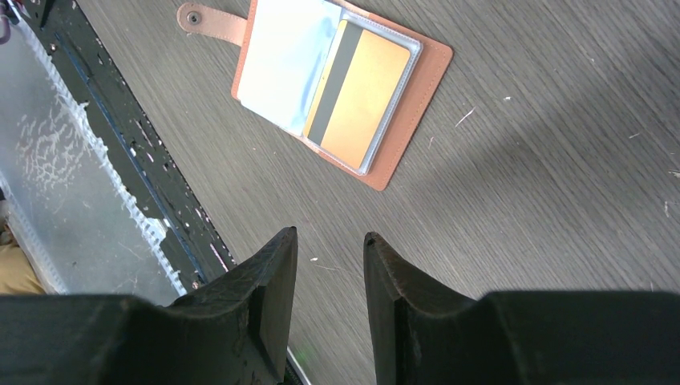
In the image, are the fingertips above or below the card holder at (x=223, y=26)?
The fingertips appear below the card holder at (x=223, y=26) in the image.

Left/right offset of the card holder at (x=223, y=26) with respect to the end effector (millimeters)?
My estimate is 87 mm left.

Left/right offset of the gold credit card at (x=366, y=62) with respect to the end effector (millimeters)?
My estimate is 23 mm right.

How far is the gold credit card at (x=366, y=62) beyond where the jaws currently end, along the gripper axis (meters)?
Around 0.125 m forward.

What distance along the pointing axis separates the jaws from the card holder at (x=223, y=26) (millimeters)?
Looks like 203 mm.

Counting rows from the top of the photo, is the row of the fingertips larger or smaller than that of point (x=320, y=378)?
The row number is smaller for the fingertips.

